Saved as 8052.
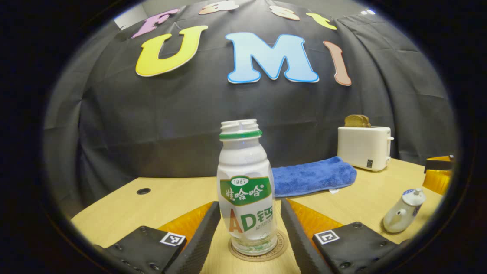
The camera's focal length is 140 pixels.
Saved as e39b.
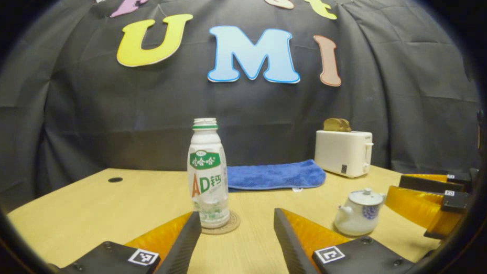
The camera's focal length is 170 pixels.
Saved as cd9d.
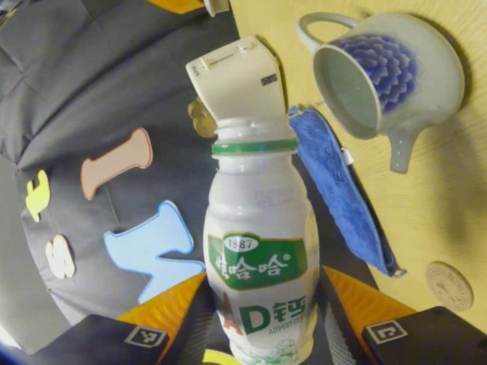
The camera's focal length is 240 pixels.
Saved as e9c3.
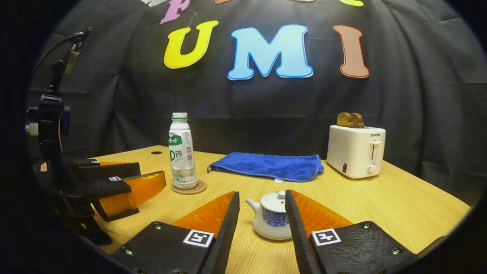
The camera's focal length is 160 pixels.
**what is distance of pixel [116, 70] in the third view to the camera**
68.6 cm

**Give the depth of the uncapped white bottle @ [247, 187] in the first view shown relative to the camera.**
10.7 cm

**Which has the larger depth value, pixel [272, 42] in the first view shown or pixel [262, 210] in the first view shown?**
Pixel [272, 42] in the first view shown

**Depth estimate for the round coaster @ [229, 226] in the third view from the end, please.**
26.4 cm

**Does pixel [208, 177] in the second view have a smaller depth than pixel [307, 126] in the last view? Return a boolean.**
True

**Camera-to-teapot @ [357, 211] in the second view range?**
18.0 cm

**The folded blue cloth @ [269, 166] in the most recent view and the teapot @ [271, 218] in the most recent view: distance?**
29.3 cm

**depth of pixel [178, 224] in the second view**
11.2 cm

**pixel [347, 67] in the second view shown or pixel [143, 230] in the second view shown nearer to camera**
Pixel [143, 230] in the second view shown

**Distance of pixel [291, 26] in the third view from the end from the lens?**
61.8 cm

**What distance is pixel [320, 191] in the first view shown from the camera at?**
29.8 cm

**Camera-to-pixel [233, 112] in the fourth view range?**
67.2 cm

